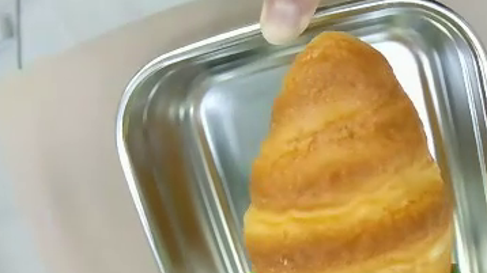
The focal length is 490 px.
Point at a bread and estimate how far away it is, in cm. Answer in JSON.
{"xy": [348, 220], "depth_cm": 11.4}
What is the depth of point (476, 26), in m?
0.195
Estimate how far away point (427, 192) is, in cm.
11.7
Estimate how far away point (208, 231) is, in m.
0.215
